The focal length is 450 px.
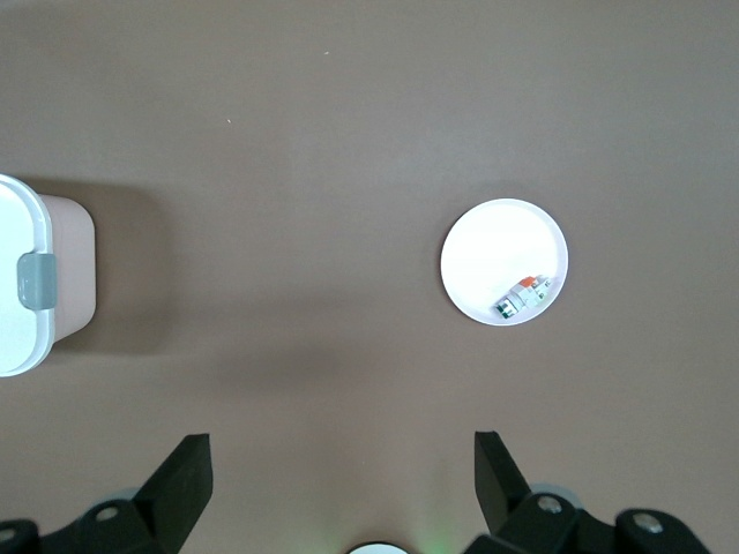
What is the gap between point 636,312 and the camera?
2.211 feet

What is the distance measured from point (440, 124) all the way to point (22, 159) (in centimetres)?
60.8

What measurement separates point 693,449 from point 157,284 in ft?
2.86

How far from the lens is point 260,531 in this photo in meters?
0.72

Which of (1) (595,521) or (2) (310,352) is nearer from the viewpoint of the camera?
(1) (595,521)

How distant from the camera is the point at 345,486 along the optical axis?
2.328 ft

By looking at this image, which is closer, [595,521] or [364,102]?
[595,521]

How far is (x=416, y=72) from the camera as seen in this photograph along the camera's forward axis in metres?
0.63

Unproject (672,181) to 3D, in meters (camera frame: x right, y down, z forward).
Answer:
(0.440, -0.142, 0.649)

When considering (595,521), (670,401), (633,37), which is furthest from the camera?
(670,401)

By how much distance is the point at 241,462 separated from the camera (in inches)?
27.72

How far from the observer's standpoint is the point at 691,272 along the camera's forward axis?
0.67 m

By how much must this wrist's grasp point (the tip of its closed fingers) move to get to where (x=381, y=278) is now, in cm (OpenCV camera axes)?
(2.5, -6.0, 50.3)

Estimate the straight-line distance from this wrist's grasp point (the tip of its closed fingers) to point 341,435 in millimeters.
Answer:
567

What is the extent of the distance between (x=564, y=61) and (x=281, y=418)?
672mm

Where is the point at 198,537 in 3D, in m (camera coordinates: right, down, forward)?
(-0.283, 0.421, 0.721)

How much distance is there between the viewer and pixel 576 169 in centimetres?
64.7

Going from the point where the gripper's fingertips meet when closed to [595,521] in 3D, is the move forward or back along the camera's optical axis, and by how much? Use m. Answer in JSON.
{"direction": "back", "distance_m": 0.059}

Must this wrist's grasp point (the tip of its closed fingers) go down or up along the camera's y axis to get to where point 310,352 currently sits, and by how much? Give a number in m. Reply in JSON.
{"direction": "down", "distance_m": 0.053}

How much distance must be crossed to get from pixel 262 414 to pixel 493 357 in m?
0.37

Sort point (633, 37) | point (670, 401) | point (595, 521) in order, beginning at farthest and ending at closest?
1. point (670, 401)
2. point (633, 37)
3. point (595, 521)

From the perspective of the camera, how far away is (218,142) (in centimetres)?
64.1

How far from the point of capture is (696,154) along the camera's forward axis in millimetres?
644

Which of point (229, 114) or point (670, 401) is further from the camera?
point (670, 401)

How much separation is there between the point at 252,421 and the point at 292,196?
1.158 feet

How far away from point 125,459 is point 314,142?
22.73 inches

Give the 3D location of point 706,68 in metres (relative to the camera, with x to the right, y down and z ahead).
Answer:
(0.474, -0.298, 0.629)
